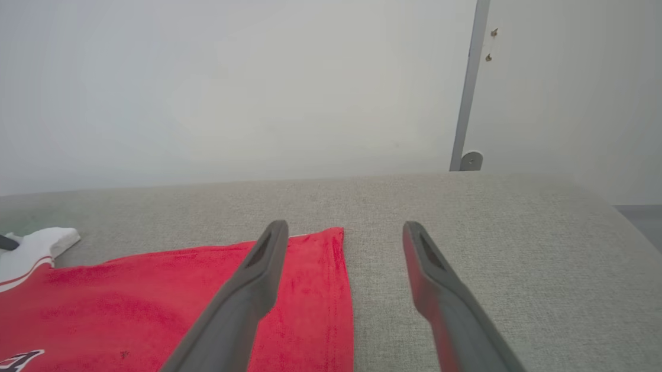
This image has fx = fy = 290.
(1) I want the one farther from the camera, the spot at pixel 63,326 or the spot at pixel 142,238. Reply in plain English.
Solution: I'd go with the spot at pixel 142,238.
(2) Of the spot at pixel 119,251 and the pale wall at 200,72, which sits deeper in the scene? Reply in plain English.
Solution: The pale wall at 200,72 is further.
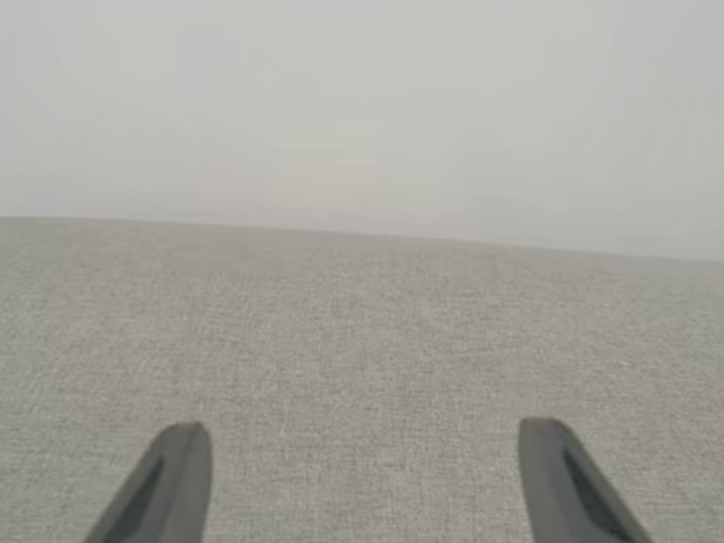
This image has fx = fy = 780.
(3) I want the one farther from the camera, the spot at pixel 476,284 or the spot at pixel 67,75. Reply in plain English.
Solution: I'd go with the spot at pixel 67,75.
(4) Of the spot at pixel 566,35 and the spot at pixel 483,527, which sits deeper in the scene? Reply in plain English.
Solution: The spot at pixel 566,35 is further.
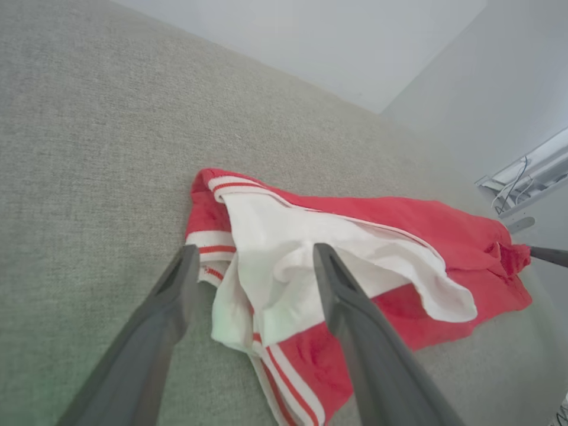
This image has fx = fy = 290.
(5) Of the spot at pixel 10,338 and the white sleeve at 296,236, which sits deeper in the scene? Reply in plain English.
Solution: The white sleeve at 296,236 is further.
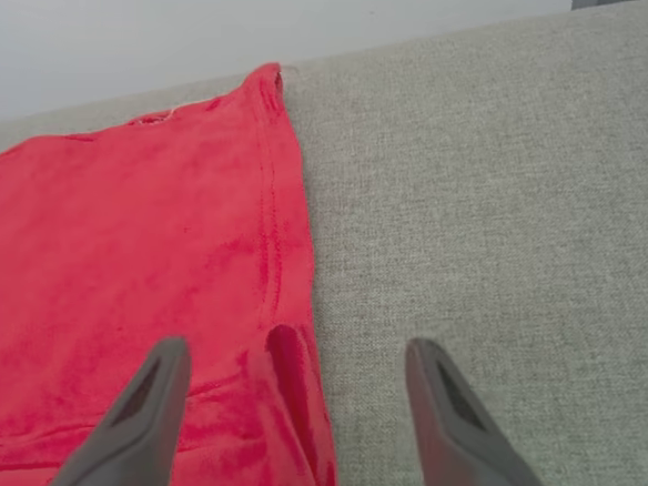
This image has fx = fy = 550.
(6) Of the spot at pixel 91,287 and the spot at pixel 553,104, which sits deeper in the scene? Reply in plain English.
Solution: The spot at pixel 553,104 is further.
